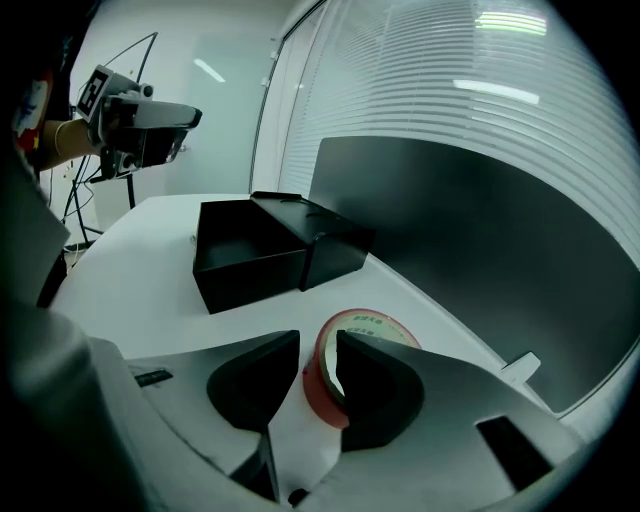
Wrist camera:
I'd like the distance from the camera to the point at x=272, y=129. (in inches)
48.5 in
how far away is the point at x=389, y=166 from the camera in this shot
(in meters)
0.245 m
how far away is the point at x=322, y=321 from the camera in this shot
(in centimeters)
16.2 cm
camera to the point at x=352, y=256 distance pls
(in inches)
9.2 in
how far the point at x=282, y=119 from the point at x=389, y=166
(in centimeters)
164.8 cm
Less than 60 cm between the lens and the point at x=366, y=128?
Yes
